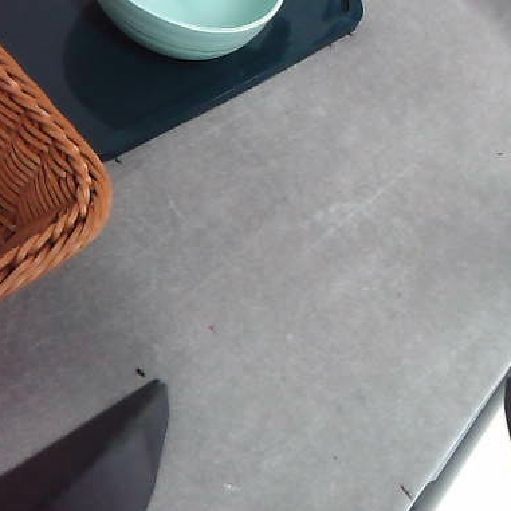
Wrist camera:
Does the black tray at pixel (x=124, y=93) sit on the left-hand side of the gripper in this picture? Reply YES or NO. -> YES
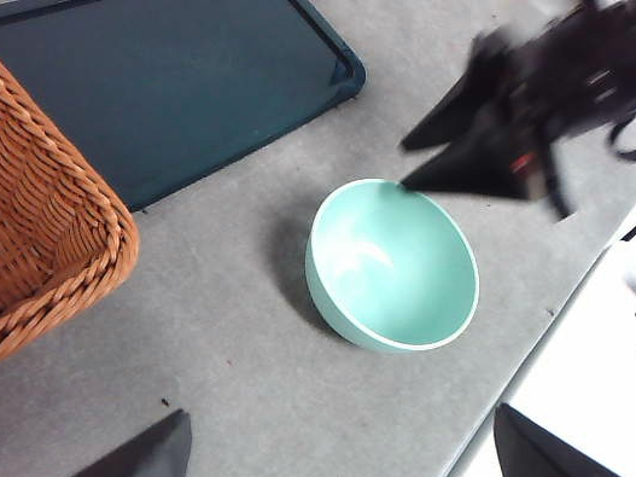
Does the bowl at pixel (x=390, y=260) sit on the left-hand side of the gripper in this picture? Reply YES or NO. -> NO
